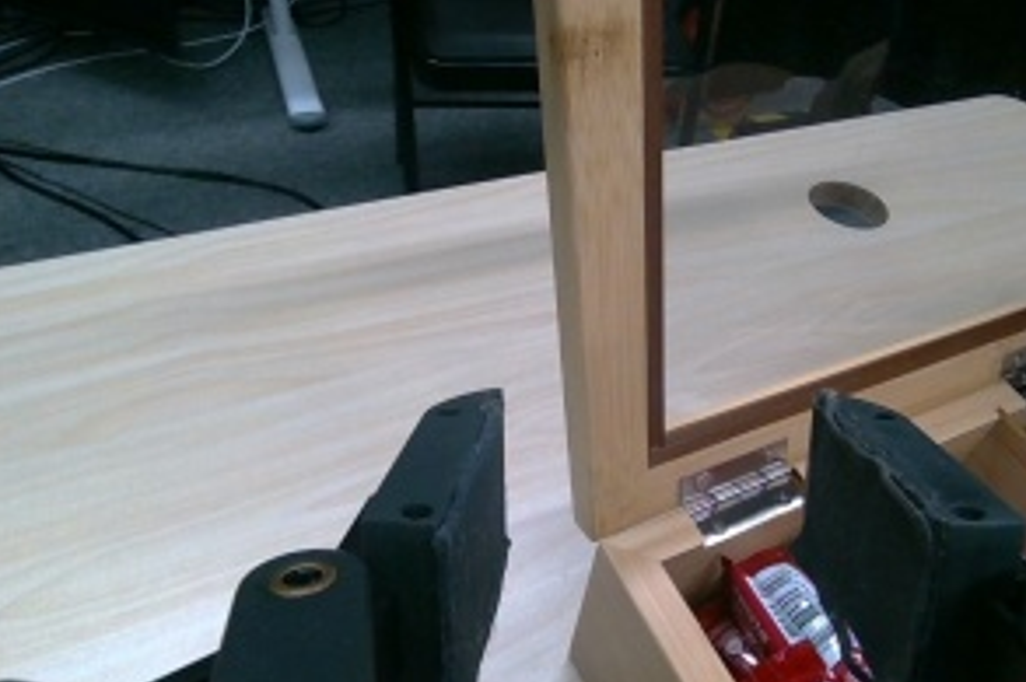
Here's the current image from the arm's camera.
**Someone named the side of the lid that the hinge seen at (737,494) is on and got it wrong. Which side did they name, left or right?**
right

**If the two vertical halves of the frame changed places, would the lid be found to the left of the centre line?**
yes

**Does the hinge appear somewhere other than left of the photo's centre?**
yes

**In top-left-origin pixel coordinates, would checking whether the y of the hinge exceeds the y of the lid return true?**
yes

